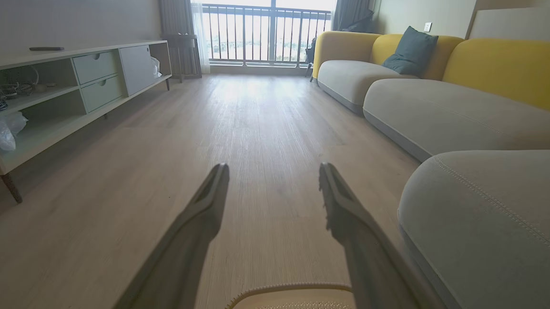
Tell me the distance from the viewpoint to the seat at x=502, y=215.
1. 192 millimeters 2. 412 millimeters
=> 2
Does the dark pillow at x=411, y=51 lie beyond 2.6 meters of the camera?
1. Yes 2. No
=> 2
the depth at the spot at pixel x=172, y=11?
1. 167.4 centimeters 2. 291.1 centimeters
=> 2
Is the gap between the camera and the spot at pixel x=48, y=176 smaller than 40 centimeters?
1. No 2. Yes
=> 1
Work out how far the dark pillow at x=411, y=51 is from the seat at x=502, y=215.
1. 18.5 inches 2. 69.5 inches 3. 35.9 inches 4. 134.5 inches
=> 2
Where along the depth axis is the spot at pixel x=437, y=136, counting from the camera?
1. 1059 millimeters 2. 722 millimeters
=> 1
